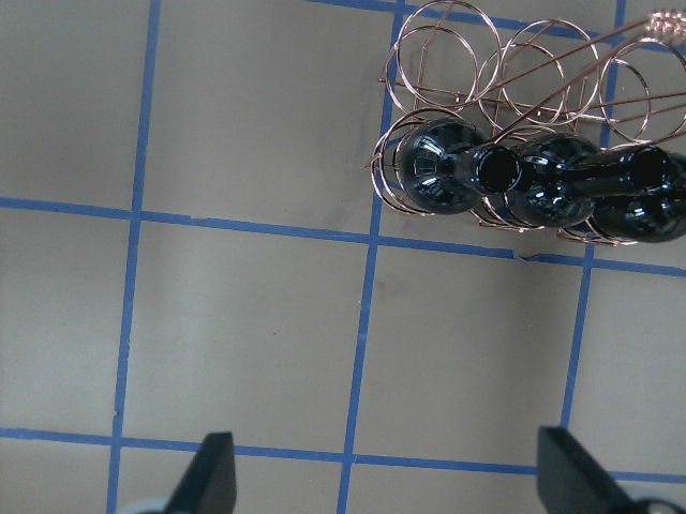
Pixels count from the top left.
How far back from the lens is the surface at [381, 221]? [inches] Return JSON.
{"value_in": 20.6}

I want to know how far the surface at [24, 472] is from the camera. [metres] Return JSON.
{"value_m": 0.515}

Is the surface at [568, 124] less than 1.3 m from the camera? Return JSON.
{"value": true}

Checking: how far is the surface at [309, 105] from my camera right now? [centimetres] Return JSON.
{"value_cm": 50.9}

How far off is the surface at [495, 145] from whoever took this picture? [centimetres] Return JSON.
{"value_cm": 27.0}

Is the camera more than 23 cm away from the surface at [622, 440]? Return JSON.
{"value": true}

